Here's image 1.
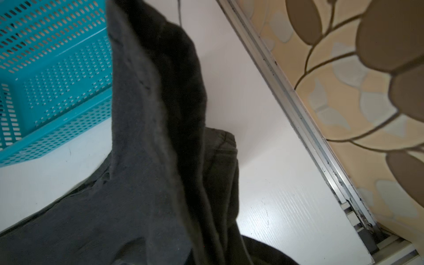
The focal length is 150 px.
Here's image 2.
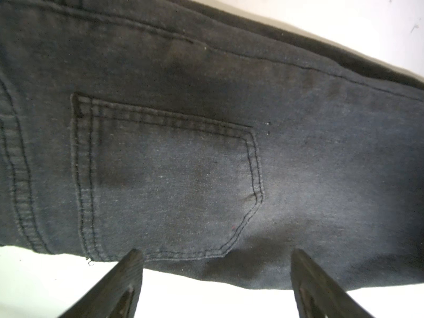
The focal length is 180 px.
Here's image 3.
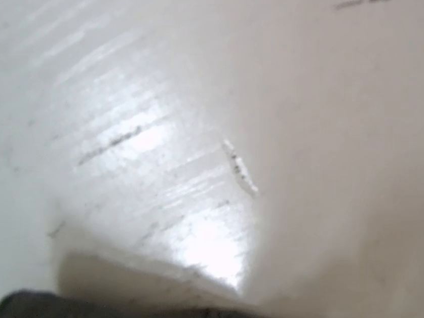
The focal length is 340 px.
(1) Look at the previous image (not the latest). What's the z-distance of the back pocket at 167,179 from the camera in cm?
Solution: 13.1 centimetres from the camera.
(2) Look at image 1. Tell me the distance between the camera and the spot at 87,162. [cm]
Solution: Somewhere near 30.2 centimetres.
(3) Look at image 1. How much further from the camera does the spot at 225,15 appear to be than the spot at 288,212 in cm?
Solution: Looks like 7.0 centimetres.
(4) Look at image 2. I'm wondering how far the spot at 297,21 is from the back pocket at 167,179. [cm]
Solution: 13.8 centimetres
